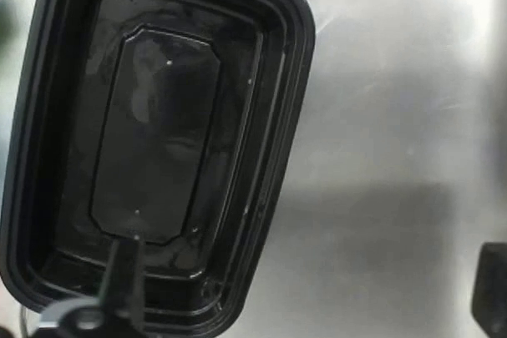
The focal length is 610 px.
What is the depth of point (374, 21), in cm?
38.0
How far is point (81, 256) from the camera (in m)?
0.416
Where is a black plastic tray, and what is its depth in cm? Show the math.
Location: (168, 57)
Edges: (16, 106), (284, 167)
Span in pixels = sqrt((284 - 16)**2 + (167 - 106)**2) = 275 px
Physical span ~ 15.7 cm
Distance = focal length * physical span / span in pixels = 610 * 15.7 / 275 = 34.8 cm
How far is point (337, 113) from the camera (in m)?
0.400
